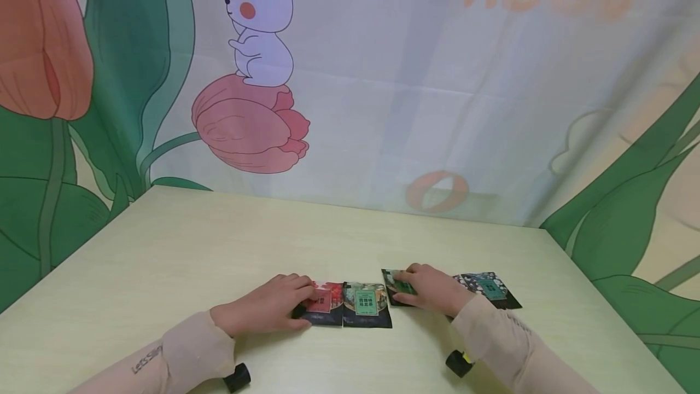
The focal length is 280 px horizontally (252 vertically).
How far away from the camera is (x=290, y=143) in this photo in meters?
0.603

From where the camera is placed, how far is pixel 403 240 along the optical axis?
24.78 inches

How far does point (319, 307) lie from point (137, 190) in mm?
511

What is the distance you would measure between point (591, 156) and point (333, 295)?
640mm

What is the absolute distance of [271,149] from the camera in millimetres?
613

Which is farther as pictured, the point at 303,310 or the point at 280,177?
the point at 280,177

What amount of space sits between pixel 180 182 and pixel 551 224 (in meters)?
0.949

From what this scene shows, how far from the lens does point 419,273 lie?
0.463 meters

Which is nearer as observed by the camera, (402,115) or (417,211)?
(402,115)

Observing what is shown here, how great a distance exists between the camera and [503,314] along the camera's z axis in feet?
1.174

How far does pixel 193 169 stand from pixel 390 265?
0.508 meters

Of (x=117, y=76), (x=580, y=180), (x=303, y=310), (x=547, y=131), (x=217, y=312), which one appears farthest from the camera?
(x=580, y=180)

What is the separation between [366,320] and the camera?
44.9cm

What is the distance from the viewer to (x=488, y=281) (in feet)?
1.829

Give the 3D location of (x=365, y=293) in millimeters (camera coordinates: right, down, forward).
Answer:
(28, 185, 492)

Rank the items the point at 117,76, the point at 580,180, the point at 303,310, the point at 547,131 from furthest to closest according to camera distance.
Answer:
the point at 580,180 > the point at 547,131 > the point at 117,76 > the point at 303,310

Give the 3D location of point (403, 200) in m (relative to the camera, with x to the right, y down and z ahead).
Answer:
(0.130, 0.008, 0.689)

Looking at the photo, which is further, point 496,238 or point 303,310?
point 496,238

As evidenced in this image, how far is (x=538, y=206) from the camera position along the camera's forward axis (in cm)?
70.3

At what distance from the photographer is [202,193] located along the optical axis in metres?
0.684

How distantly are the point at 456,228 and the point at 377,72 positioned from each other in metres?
0.437

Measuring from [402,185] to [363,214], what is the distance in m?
0.124

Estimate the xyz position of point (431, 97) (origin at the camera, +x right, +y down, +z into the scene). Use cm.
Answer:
(15.5, -21.3, 53.9)
